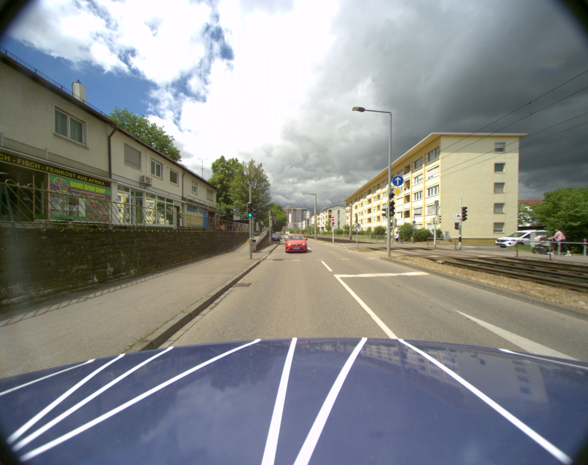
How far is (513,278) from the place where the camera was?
6916mm

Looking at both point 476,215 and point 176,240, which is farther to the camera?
point 476,215

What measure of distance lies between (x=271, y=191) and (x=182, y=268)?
73.3ft

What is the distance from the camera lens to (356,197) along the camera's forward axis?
71.1 m

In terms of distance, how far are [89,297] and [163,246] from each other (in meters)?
3.87

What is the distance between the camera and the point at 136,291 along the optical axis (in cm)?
556

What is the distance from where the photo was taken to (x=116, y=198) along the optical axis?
12.5 meters

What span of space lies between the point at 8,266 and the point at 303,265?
9163mm

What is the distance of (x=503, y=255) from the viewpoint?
1345cm

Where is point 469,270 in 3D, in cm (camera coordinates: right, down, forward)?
(732, 148, 868)

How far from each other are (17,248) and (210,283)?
3.96 meters

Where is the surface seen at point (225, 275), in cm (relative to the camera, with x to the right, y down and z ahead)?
(-257, 152, 763)

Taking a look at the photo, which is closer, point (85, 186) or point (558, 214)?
point (85, 186)

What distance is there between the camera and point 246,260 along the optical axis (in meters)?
12.0

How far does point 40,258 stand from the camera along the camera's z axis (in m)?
4.40

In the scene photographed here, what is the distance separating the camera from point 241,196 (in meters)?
27.5

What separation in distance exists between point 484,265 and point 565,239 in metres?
6.03

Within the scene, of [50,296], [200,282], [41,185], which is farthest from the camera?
[41,185]

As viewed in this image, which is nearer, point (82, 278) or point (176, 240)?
point (82, 278)

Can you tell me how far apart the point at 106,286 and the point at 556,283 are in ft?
47.1

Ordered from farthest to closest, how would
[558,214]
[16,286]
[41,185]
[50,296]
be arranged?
[558,214] > [41,185] > [50,296] > [16,286]

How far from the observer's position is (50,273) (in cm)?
455

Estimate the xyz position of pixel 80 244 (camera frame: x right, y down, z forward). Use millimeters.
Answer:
(-5515, 253, 5305)
